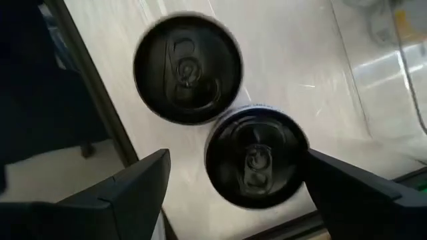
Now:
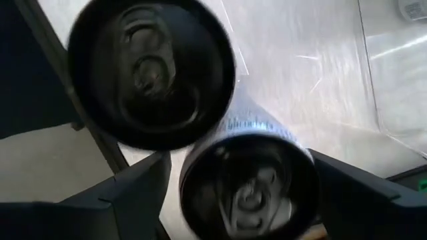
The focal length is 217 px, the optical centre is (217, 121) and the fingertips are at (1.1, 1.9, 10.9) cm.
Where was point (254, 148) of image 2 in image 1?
[259, 119]
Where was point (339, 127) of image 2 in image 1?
[335, 139]
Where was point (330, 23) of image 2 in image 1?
[319, 51]
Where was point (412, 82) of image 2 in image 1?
[393, 93]
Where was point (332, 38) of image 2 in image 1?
[322, 63]
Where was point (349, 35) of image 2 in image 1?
[335, 58]
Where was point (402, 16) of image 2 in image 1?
[375, 39]
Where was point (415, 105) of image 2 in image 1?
[399, 114]
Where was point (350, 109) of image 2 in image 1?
[344, 122]
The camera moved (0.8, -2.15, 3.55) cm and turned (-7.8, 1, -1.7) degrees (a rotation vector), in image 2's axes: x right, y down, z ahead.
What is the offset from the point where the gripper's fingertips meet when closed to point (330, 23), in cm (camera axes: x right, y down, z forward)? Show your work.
In image 1: (319, 51)
Lens distortion: small
Corrected for the turn = (319, 51) rotated by (7.8, -1, 1.7) degrees = (322, 21)
Shift in x = 322 - 330 = -8 px, too small to triangulate
Depth: about 21.5 cm
Right of the camera = (x - centre x) * depth / focal length = (330 - 217) * 21.5 / 217 = 11.2 cm
Down from the camera = (y - centre y) * depth / focal length = (23 - 121) * 21.5 / 217 = -9.7 cm
From the fingertips = (right, down, depth) - fingertips = (11.2, -9.7, 21.5) - (1.1, 1.9, 10.9) = (10.1, -11.6, 10.6) cm
Would the fingertips close on that exact spot? no
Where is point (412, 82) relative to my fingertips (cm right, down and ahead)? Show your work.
In image 1: (393, 93)
Lens distortion: small
Corrected for the turn = (393, 93) rotated by (7.8, -1, 1.7) degrees = (392, 68)
Shift in x = 392 - 412 = -20 px
Pixels from centre = 392 - 217 = 175 px
Depth = (focal length * move right - pixels from centre * move ahead) / shift = (217 * 0.8 - 175 * 3.55) / (-20) = (173.6 - 621.25) / (-20) = -447.65 / (-20) = 22.4 cm
Right of the camera: about 20.4 cm
Down from the camera: about -4.1 cm
From the fingertips = (right, down, depth) - fingertips = (20.4, -4.1, 22.4) - (1.1, 1.9, 10.9) = (19.3, -6.0, 11.5) cm
Would the fingertips close on that exact spot? no
